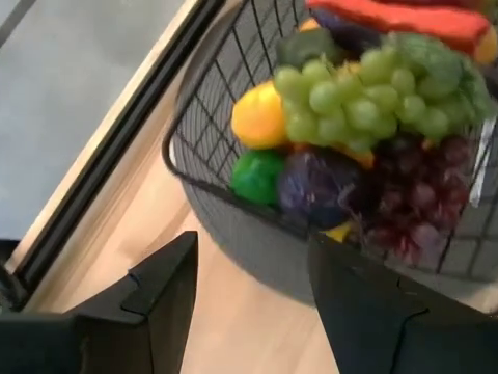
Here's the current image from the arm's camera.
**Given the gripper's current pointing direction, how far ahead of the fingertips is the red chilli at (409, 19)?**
Approximately 20.0 cm.

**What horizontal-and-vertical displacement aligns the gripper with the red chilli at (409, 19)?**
Right by 13.4 cm, up by 9.3 cm.

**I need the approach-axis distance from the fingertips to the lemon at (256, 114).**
Approximately 16.1 cm.

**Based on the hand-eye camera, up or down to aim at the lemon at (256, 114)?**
Up.

